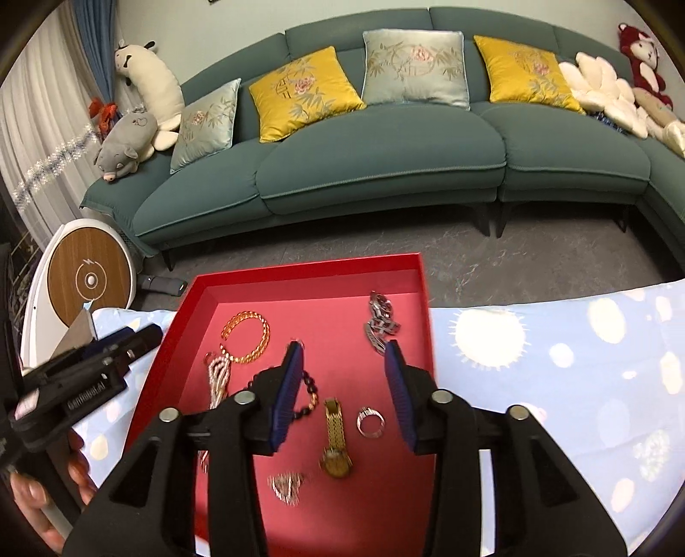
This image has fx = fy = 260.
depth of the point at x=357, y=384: 8 inches
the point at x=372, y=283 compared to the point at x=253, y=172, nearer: the point at x=372, y=283
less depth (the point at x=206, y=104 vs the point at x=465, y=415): the point at x=465, y=415
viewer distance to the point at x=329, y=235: 39 inches
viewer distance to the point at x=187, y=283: 41 inches
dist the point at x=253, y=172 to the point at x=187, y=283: 25 inches
